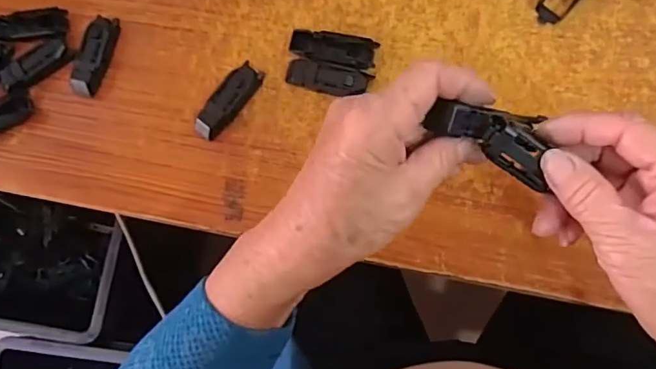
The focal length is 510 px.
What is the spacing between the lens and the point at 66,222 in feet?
2.61

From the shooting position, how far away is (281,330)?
11.57 inches

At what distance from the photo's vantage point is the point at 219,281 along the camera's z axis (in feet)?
0.88

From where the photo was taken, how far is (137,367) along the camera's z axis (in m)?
0.27

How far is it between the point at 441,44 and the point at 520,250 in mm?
165

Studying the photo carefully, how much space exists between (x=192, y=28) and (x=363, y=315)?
0.33 m

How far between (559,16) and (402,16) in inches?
4.59

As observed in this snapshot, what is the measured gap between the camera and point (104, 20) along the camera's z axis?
428 mm

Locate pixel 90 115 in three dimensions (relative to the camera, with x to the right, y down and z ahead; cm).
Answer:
(-19.3, -5.7, 43.1)

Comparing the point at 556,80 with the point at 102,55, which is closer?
the point at 556,80

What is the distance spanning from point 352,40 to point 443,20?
7.3 cm

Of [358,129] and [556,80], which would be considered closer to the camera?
[358,129]

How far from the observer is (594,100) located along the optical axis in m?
0.35

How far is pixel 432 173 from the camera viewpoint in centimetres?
25.7

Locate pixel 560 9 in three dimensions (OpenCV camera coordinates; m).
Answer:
(0.174, -0.131, 0.366)

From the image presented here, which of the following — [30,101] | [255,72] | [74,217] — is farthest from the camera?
[74,217]

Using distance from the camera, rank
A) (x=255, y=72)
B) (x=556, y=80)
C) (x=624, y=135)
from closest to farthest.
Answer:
(x=624, y=135) → (x=556, y=80) → (x=255, y=72)

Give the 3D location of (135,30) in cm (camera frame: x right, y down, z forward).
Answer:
(-16.0, -12.9, 43.7)

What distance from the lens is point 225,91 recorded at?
40.0 cm

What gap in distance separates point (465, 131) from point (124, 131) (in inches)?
11.32

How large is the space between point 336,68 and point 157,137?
155mm

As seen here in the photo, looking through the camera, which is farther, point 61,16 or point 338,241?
point 61,16

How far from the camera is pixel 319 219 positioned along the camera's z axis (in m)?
0.24
